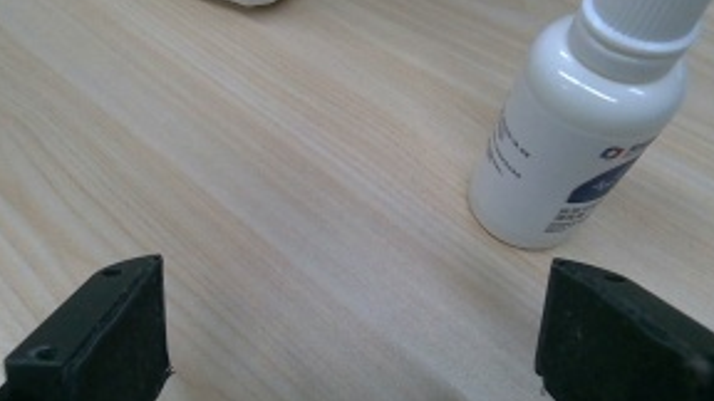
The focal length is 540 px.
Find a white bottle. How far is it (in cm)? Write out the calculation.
Pixel: (601, 85)
Edges: (530, 56), (668, 119)
Size in the image = √((668 − 530)² + (119 − 56)²) = 152 px
Real size ≈ 2.8 cm
Distance from the camera = focal length × real size ÷ size in the image = 540 × 2.8 ÷ 152 = 9.9 cm
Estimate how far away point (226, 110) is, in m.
0.168
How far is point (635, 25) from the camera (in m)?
0.091
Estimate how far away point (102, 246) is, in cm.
14.3
